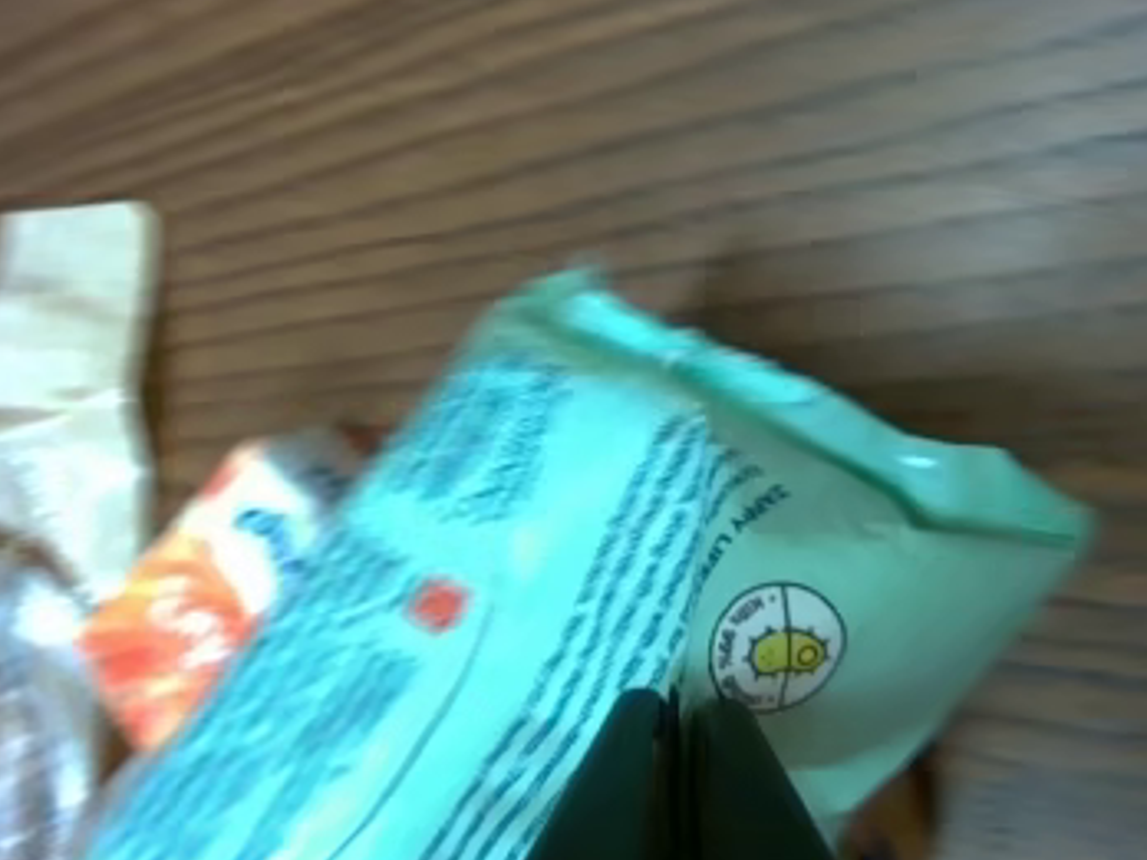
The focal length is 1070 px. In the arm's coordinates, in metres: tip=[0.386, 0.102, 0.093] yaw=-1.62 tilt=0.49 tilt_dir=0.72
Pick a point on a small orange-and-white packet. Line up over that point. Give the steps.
Small orange-and-white packet: at (166, 630)
Where the gripper would land: (896, 515)
Offset right in the image ≈ -0.146 m
Offset up in the image ≈ -0.033 m
Image right, in the arm's axes = (cos(yaw), sin(yaw)) = (cos(-1.62), sin(-1.62)) = (-0.049, -0.999)
Image up, in the arm's axes = (-sin(yaw), cos(yaw)) = (0.999, -0.049)
Move = offset right × image right + offset up × image up = -0.146 × (-0.049, -0.999) + (-0.033) × (0.999, -0.049) = (-0.026, 0.147) m
Goal = tip + move = (0.386, 0.102) + (-0.026, 0.147) = (0.360, 0.249) m
Distance to move = √((-0.026)² + 0.147²) = 0.149 m
Lined up before moving (within 0.02 m)? 0.149 ≥ 0.02, so no
